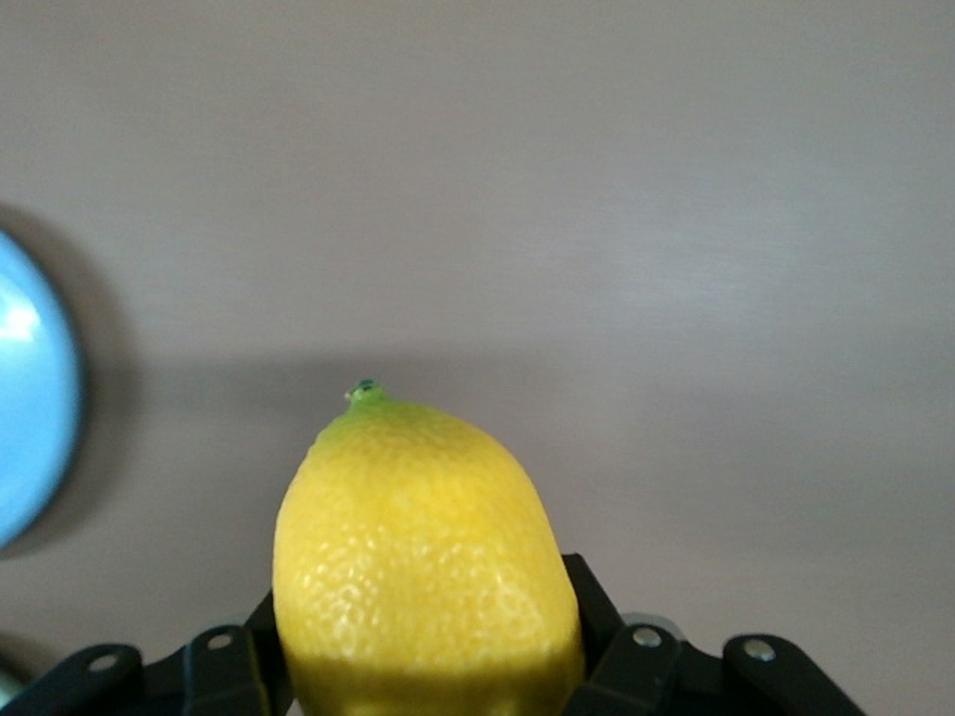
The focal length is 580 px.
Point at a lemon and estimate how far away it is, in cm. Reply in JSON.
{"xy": [426, 603], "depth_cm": 11.6}
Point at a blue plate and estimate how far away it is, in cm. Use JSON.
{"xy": [41, 364], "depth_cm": 29.4}
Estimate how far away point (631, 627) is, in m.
0.113
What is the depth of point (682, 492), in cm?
29.5
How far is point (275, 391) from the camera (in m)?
0.302
